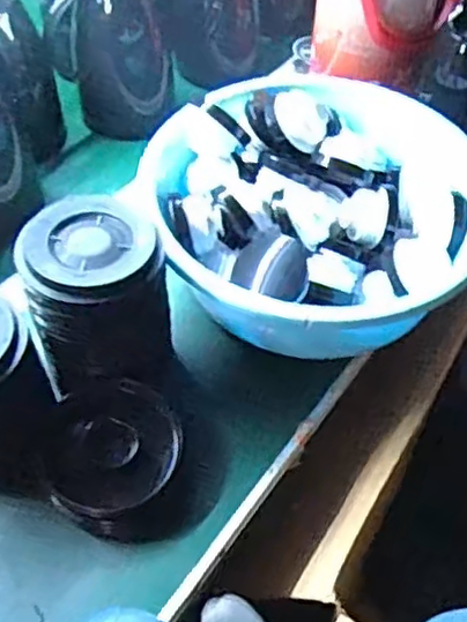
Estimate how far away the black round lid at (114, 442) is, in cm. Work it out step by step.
Endpoints: (110, 383), (110, 521)
Physical size ≈ 12.6 cm
Size in pixels = 521 - 383 = 138 px
Focal length ≈ 740 px
Distance from the camera = focal length × physical size / size in pixels = 740 × 12.6 / 138 = 67.6 cm
